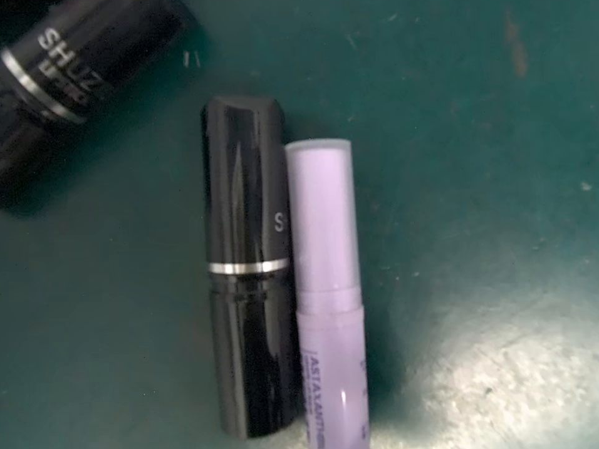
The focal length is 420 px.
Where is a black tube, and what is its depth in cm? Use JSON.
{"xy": [254, 330], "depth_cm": 10.3}
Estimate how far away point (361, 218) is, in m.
0.118
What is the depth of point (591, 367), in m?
0.124
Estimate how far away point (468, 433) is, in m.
0.125
